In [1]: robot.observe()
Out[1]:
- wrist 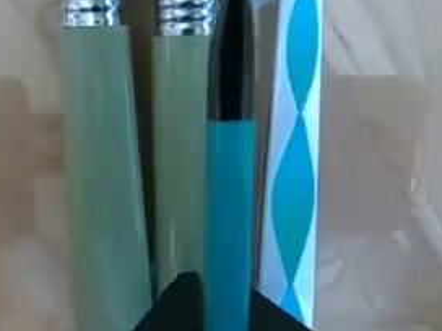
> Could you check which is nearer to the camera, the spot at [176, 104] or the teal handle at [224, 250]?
the teal handle at [224, 250]
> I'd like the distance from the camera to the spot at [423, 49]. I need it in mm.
110 mm
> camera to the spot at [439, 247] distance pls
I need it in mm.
123 mm
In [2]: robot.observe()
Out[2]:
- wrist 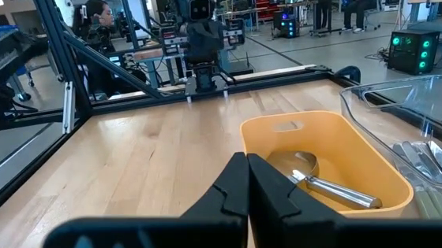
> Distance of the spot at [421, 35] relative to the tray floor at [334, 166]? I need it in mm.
3475 mm
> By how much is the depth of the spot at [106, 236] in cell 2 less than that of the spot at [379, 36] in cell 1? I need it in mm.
72 mm
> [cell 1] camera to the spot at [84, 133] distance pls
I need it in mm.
95 mm
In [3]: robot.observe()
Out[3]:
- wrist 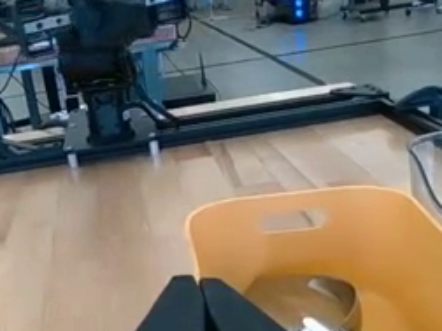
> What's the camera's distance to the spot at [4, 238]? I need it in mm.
544 mm
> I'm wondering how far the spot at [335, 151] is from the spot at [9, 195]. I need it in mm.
384 mm
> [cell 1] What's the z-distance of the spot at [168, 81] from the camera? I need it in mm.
95 mm
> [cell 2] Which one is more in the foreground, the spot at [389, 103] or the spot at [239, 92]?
the spot at [389, 103]
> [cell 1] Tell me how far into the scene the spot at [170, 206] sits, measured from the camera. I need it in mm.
100 mm
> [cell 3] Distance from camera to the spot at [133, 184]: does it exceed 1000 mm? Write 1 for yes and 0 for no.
0
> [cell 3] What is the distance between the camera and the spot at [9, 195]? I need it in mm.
648 mm
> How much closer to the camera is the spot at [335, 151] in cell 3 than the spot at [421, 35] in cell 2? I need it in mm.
2197 mm
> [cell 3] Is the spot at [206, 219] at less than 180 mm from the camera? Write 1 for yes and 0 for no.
0
